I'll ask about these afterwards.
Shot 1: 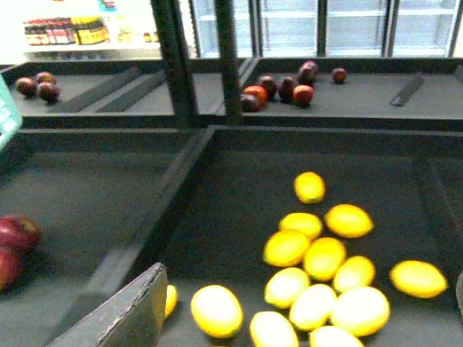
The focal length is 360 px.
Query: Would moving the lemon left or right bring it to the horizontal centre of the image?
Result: Left
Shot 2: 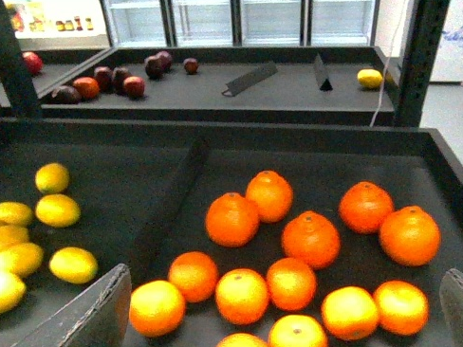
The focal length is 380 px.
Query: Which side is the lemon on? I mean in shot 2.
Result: Left
